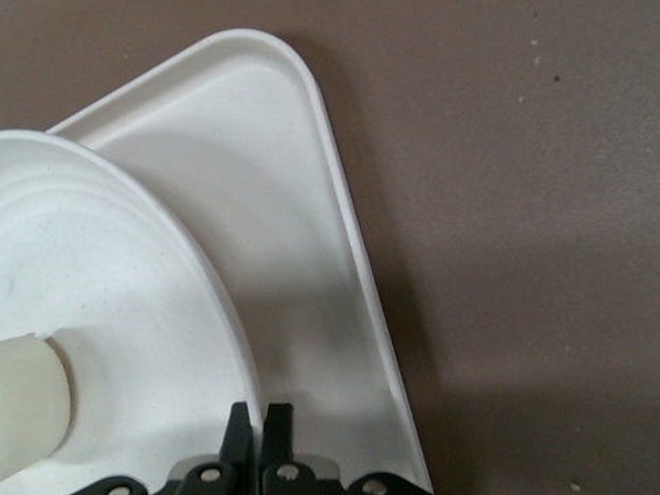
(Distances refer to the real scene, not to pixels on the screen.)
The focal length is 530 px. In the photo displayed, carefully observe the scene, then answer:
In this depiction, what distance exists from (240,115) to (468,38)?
0.259ft

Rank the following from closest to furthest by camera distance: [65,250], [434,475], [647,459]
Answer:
[647,459] → [434,475] → [65,250]

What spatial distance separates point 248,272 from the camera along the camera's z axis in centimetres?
18.3

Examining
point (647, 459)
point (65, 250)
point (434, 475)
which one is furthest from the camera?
point (65, 250)

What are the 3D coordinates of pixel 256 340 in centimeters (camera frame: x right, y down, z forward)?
(-2.6, 3.2, 18.3)

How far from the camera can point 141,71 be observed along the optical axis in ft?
0.67

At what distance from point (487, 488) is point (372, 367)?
0.05 m

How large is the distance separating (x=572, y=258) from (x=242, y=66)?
0.12 m

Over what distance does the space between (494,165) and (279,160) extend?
6.9cm

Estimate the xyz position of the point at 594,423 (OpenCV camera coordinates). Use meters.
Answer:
(0.071, 0.047, 0.145)

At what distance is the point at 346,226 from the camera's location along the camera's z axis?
16.3 centimetres

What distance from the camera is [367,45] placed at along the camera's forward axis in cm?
16.8

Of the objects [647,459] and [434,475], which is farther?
[434,475]

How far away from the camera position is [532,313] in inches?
5.91

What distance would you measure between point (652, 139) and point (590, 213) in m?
0.02

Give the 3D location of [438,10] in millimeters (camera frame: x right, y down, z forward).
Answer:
(33, -72, 159)

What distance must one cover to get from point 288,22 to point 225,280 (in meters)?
0.09

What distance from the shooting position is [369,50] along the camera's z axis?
16.7 centimetres

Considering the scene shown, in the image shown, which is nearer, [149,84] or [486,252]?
[486,252]

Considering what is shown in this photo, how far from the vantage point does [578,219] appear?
145 millimetres

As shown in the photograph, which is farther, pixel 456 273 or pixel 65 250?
pixel 65 250

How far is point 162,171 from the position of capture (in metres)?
0.20

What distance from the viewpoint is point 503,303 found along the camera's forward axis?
0.502 ft
